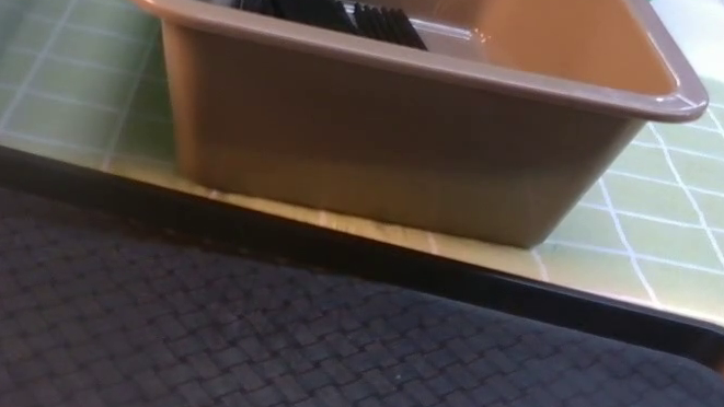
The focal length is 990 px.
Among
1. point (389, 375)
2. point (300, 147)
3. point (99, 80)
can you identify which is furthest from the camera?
point (99, 80)

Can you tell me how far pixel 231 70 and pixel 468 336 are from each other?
13.5cm

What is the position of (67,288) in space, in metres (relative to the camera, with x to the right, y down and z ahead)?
(-0.104, 0.030, 0.346)

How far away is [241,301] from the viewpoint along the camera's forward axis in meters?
0.363

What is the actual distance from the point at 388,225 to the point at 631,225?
12.8cm

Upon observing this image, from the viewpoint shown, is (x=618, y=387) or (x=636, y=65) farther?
(x=636, y=65)

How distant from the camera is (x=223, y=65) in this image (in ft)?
1.226

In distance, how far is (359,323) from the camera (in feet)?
1.210

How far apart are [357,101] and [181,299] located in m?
0.102

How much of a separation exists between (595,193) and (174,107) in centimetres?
22.0

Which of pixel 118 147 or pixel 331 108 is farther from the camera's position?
pixel 118 147

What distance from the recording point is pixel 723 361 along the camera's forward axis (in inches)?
15.58

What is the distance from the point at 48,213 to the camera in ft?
1.244

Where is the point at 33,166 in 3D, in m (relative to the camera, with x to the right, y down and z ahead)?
(-0.129, -0.014, 0.387)

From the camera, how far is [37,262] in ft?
1.160

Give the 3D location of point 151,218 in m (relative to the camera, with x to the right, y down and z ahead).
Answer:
(-0.083, 0.006, 0.388)

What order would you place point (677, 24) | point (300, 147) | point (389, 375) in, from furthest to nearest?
1. point (677, 24)
2. point (300, 147)
3. point (389, 375)

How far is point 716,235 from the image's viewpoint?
0.494 metres

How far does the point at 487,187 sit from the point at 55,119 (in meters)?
0.194

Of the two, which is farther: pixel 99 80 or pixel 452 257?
pixel 99 80

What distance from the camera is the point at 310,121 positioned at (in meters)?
0.394

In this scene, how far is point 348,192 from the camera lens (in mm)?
422

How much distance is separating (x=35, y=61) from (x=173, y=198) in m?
0.143
